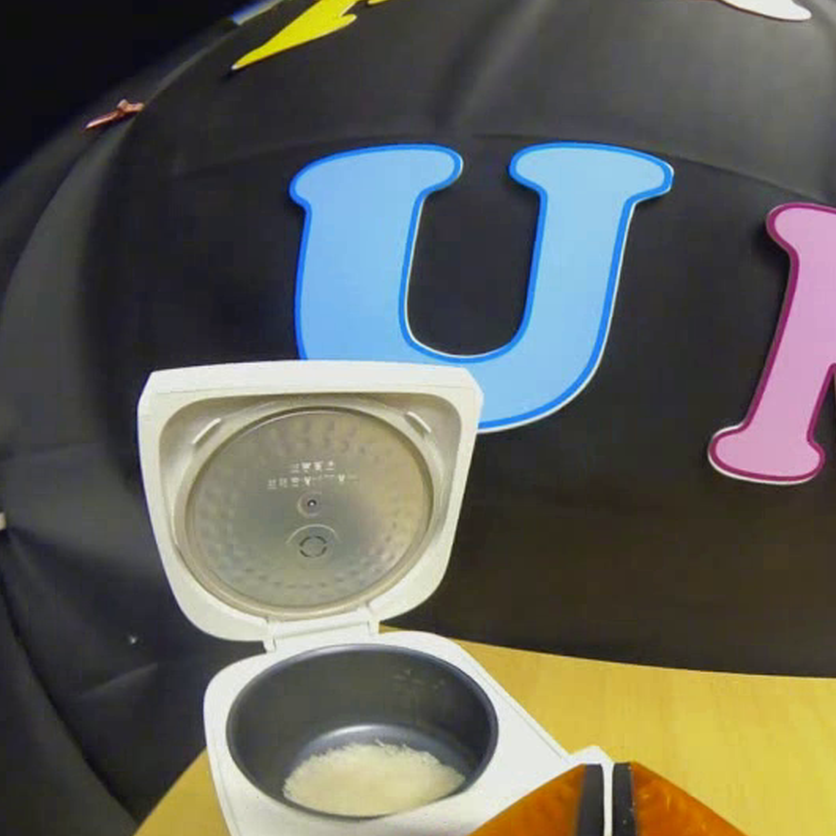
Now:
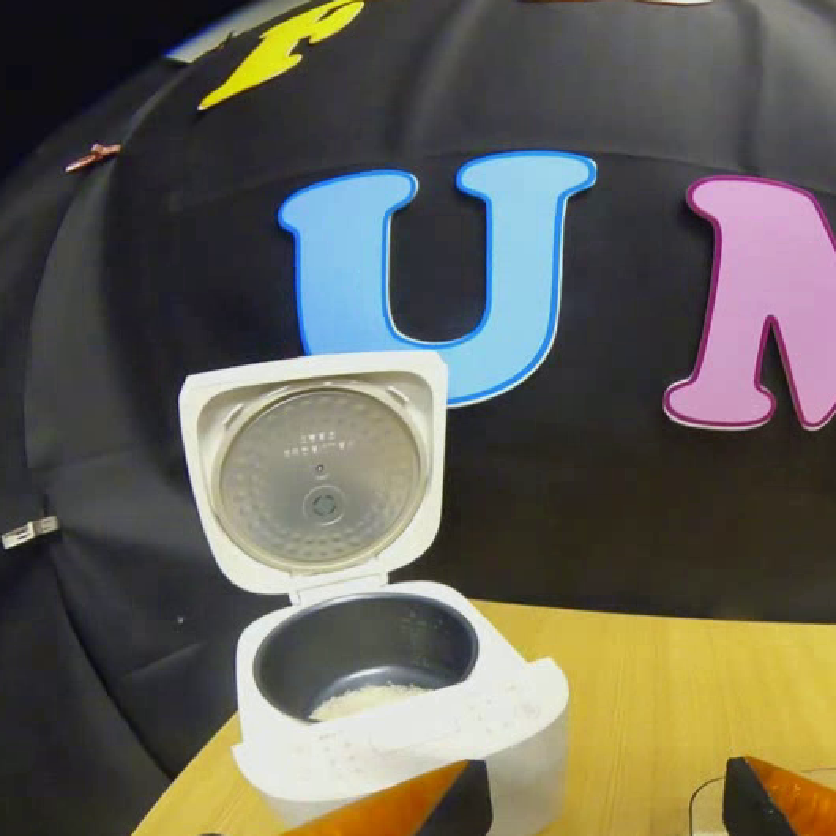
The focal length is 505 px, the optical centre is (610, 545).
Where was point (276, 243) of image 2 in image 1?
[283, 218]
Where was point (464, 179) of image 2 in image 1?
[518, 166]
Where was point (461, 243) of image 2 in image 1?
[504, 240]
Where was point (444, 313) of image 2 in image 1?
[471, 320]
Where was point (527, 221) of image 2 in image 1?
[586, 224]
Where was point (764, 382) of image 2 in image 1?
[816, 435]
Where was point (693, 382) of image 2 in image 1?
[743, 429]
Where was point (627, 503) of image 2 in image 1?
[647, 552]
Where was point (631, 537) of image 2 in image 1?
[646, 586]
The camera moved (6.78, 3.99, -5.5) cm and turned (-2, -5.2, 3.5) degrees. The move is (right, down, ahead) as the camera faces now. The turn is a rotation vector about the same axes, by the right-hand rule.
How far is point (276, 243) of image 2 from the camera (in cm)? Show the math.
In image 1: (283, 218)
Lens distortion: too large to triangulate
Depth ≈ 35.7 cm
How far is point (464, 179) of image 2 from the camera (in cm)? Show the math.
In image 1: (518, 166)
Lens distortion: too large to triangulate
Depth ≈ 34.0 cm
